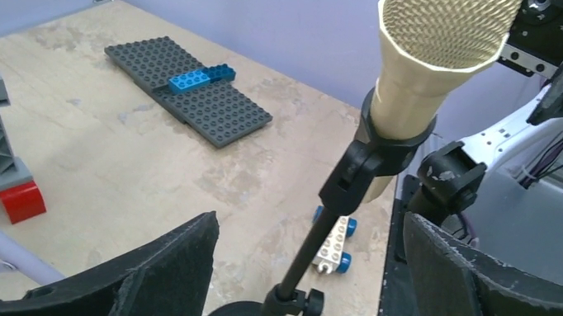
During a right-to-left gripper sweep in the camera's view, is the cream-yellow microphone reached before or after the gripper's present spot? Before
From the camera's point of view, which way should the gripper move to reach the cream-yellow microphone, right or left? Right
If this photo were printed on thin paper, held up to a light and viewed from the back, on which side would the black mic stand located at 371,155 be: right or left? Left
